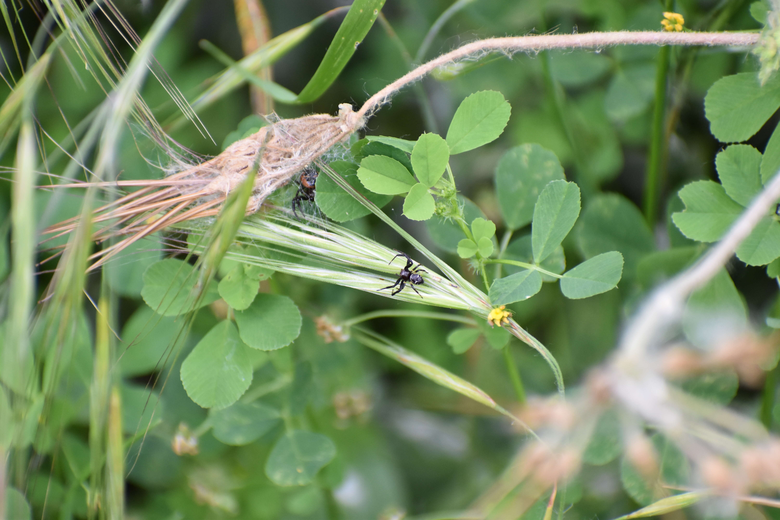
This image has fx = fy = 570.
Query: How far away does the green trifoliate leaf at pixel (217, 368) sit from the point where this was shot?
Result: 10.0 cm
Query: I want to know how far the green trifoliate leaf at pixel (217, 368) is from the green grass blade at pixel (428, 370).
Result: 3.7 cm
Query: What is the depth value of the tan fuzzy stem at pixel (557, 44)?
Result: 8.9 cm
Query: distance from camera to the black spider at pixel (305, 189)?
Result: 9.5 cm
